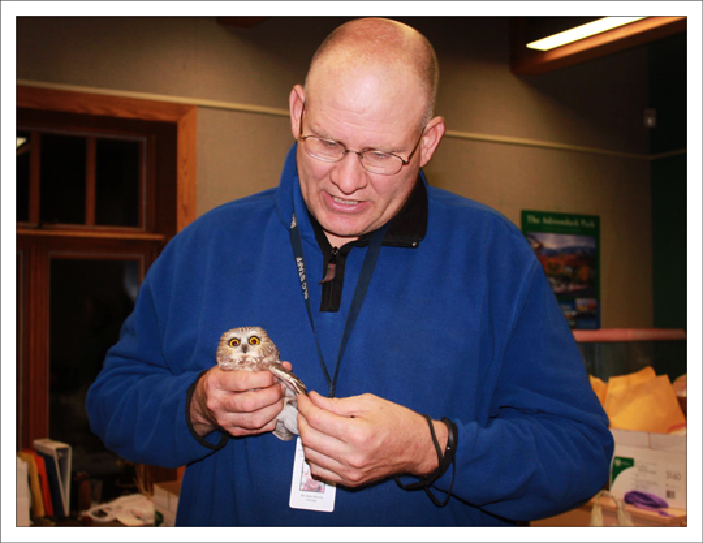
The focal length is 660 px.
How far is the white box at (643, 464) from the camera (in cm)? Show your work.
Opposite edges: (669, 434), (669, 508)
Real size ≈ 27.6 cm
Size in pixels = 508 - 434 = 74 px
Distance from the camera = focal length · real size / size in pixels = 660 · 27.6 / 74 = 246.2 cm
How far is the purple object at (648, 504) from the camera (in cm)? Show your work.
Opposite edges: (624, 494), (668, 507)
Real size ≈ 16.9 cm
Size in pixels = √((668 - 624)² + (507 - 494)²) = 46 px
Distance from the camera = focal length · real size / size in pixels = 660 · 16.9 / 46 = 242.5 cm
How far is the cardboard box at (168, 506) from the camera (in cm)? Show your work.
Opposite edges: (167, 481), (164, 526)
Real size ≈ 21.3 cm
Size in pixels = √((167 - 164)² + (526 - 481)²) = 45 px
Distance from the camera = focal length · real size / size in pixels = 660 · 21.3 / 45 = 312.4 cm
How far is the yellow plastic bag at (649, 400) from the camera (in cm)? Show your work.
Opposite edges: (604, 408), (681, 408)
Real size ≈ 30.7 cm
Size in pixels = 681 - 604 = 77 px
Distance from the camera = focal length · real size / size in pixels = 660 · 30.7 / 77 = 263.1 cm
